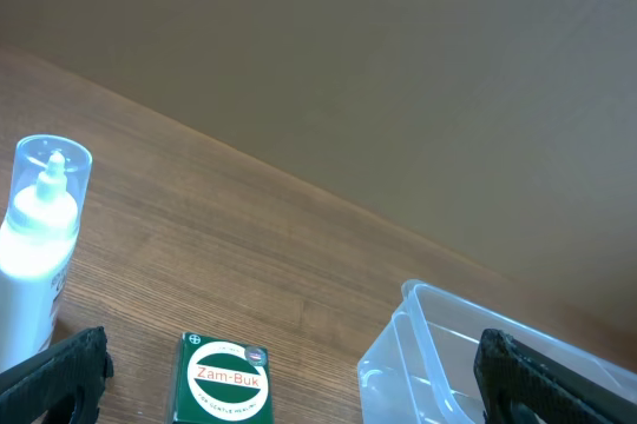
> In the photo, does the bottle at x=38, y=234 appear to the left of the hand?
Yes.
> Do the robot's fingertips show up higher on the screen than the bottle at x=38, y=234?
No.
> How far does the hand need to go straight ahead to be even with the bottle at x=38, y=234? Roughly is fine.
That'd be 7cm.
